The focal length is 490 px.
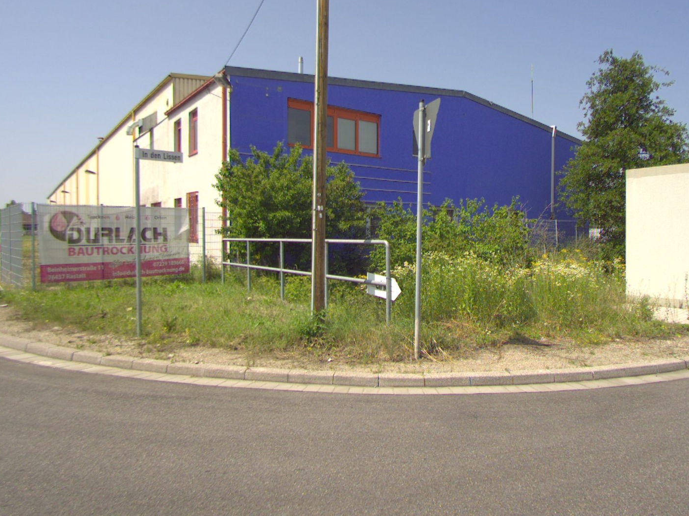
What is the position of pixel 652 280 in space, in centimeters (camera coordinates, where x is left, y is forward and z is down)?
(-661, 1007, 46)

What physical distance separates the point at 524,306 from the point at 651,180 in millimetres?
4800

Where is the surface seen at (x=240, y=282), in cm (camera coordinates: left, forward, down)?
(254, 1219, 58)

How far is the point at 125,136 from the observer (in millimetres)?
30581

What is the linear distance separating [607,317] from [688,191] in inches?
146

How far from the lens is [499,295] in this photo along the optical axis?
8153mm

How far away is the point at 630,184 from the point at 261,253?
9569 millimetres

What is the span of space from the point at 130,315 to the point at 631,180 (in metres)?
10.2

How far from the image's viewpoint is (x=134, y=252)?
1268cm

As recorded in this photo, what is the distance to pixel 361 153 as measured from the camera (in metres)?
18.4

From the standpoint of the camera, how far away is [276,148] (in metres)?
14.8

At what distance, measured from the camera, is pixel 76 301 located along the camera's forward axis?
925 cm

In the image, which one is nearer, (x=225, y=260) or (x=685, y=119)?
(x=225, y=260)

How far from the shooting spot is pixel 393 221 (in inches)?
593

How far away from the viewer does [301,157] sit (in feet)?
48.5

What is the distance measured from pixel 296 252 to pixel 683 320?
33.5 feet

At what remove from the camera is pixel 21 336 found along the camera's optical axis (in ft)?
24.1

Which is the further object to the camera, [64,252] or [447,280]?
[64,252]

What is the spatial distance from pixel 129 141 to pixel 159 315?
82.4ft

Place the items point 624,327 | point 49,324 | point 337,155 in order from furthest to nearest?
1. point 337,155
2. point 49,324
3. point 624,327

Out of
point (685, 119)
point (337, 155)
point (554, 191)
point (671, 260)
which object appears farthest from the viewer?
point (554, 191)

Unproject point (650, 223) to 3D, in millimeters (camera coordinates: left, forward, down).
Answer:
(-6564, 10046, -718)

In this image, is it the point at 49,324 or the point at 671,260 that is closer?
the point at 49,324
